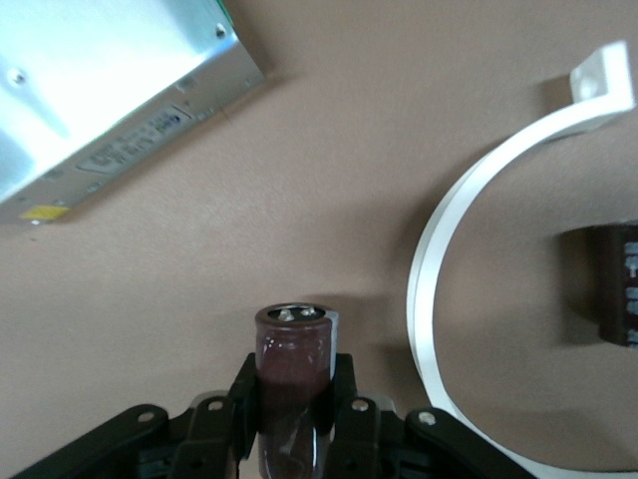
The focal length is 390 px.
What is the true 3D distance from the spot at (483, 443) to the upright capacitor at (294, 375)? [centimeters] 5.9 centimeters
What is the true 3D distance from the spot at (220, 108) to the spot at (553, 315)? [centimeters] 17.3 centimeters
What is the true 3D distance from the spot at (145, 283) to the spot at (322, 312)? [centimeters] 9.6 centimeters
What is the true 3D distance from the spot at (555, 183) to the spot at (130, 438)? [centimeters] 18.0 centimeters
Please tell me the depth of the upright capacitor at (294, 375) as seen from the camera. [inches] 5.0 inches
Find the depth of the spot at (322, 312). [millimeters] 140 millimeters
